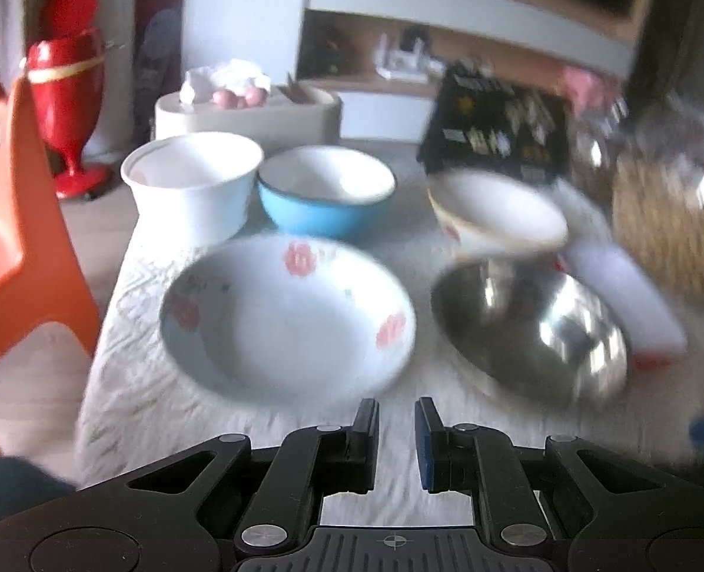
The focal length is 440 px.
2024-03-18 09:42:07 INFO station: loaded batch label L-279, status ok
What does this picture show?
A black two-fingered gripper faces a cloth-covered table holding several bowls, including a flower-patterned one, a blue one and a shiny metal one, with an orange chair off to the left.

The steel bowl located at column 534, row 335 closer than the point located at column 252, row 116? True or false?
True

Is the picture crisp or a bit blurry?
A bit blurry

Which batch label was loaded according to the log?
L-279

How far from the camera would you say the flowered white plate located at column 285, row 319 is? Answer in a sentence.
The depth is 350mm.

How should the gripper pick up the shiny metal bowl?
Grip its rim and keep it level

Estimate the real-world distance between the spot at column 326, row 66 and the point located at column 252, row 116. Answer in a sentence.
I get 1419mm.

